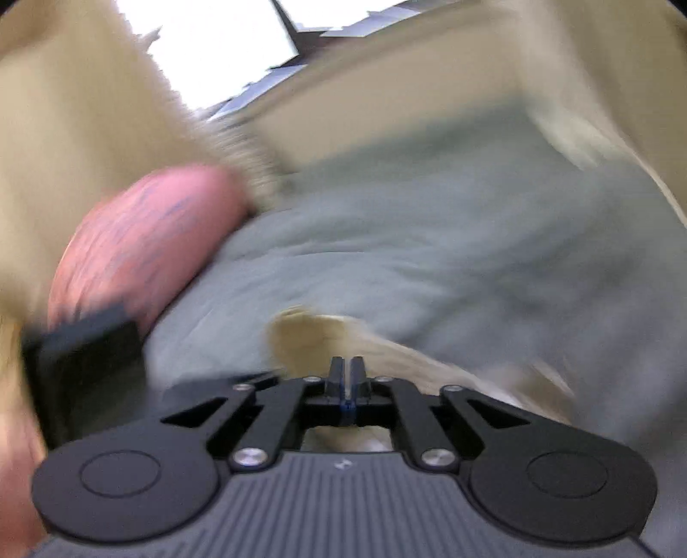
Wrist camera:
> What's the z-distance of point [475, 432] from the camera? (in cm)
It's 6 cm away.
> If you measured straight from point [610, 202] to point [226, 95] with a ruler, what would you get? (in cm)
Straight line: 113 cm.
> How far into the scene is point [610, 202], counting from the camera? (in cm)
Depth: 26 cm.
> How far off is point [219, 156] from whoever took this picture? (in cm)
I'd estimate 89 cm.
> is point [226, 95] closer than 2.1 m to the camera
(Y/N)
Y
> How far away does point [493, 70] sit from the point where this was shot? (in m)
Looks like 0.50 m.
